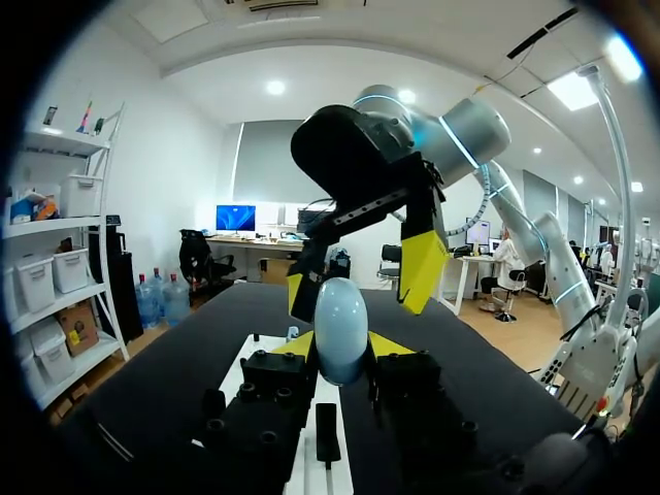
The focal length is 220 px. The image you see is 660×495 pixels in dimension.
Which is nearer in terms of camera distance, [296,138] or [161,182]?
[296,138]

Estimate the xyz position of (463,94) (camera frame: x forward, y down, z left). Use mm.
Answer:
(1554, -1652, -1293)

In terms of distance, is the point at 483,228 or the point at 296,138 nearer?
the point at 296,138

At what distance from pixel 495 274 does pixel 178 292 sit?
3.883m

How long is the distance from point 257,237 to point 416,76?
2.444 m

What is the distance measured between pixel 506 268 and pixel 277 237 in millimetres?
2647

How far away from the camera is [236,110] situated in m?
2.249

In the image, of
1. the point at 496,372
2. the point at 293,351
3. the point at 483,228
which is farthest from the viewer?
the point at 483,228

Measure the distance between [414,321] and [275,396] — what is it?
19.07 inches

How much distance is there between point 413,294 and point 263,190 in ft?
9.866

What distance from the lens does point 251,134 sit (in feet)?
8.789

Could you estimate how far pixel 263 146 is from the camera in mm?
2703

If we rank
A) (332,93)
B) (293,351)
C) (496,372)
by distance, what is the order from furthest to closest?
(332,93) > (496,372) > (293,351)

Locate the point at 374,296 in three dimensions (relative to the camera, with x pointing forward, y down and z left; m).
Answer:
(0.674, 0.142, -0.110)

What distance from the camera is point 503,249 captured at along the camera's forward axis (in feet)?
6.358

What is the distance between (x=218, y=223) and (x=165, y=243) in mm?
806

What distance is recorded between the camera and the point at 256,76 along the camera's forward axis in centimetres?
158.5

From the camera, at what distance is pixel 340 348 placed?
9.0 cm

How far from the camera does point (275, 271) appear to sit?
1455 millimetres

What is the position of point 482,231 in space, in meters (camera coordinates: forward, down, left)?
(2.494, -0.275, -1.926)

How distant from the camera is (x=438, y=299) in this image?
2592 mm

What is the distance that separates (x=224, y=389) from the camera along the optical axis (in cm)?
21.2

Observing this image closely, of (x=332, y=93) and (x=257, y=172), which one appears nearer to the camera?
(x=332, y=93)
